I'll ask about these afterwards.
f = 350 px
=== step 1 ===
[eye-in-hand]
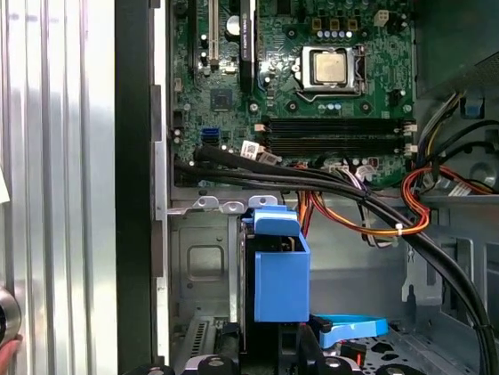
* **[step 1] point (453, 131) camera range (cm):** 37.1
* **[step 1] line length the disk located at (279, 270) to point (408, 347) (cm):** 25.9
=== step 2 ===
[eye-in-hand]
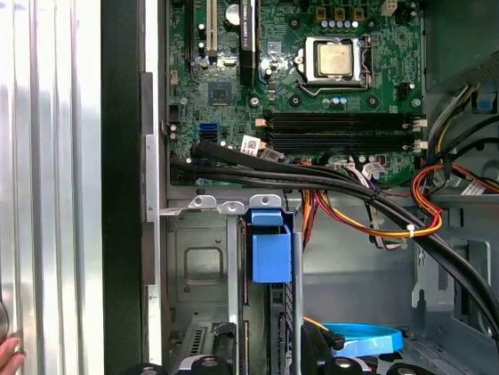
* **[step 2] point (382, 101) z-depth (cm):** 34.3
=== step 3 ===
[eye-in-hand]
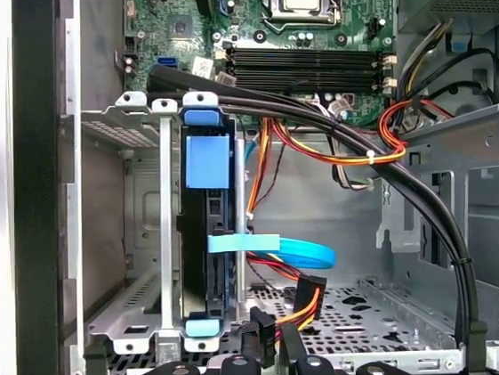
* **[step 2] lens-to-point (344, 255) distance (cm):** 35.2
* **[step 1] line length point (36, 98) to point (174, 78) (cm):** 14.7
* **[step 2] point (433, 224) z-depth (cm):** 25.8
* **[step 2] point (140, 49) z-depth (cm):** 17.6
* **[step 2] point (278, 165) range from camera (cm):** 26.5
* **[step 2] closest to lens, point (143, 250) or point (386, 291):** point (143, 250)
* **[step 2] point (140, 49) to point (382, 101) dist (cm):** 24.8
